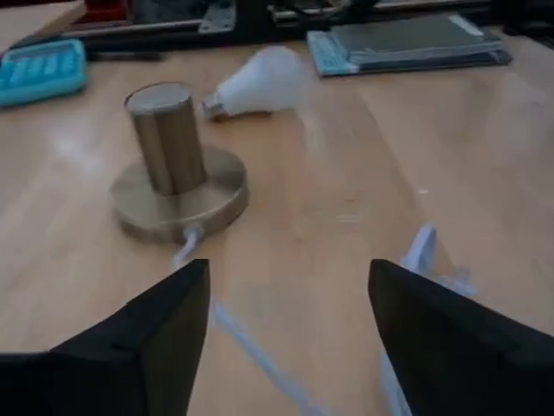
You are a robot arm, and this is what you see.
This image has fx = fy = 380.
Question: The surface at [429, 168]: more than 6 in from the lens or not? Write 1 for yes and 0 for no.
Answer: 1

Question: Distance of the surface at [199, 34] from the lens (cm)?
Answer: Around 53.5 cm.

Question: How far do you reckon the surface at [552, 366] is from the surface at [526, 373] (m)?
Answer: Somewhere around 0.005 m.

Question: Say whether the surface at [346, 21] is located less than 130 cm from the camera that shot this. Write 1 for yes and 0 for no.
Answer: 1

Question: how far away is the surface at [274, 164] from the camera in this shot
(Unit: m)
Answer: 0.304 m, roughly.

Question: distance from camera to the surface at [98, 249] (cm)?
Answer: It's roughly 23.4 cm from the lens.

